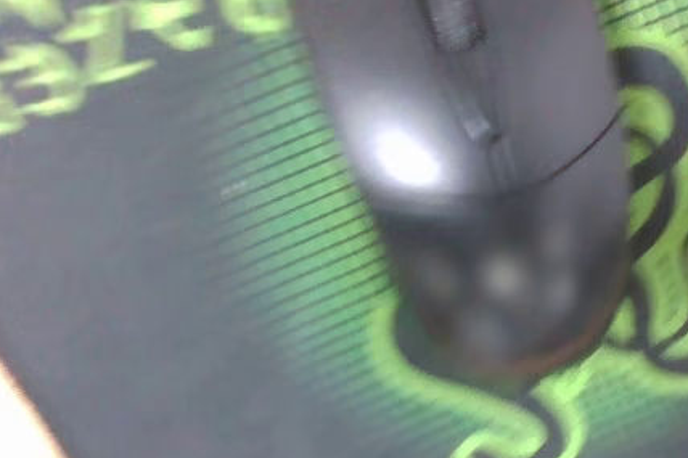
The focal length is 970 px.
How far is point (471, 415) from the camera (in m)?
0.244
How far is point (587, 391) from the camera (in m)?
0.248
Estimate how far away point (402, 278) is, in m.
0.198
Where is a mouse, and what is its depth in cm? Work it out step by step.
Location: (457, 121)
Opposite edges: (352, 169), (615, 82)
Apparent size = sqrt((615 - 352)^2 + (169 - 82)^2) = 277 px
Real size: about 5.4 cm
Distance = focal length * real size / apparent size = 970 * 5.4 / 277 = 18.9 cm
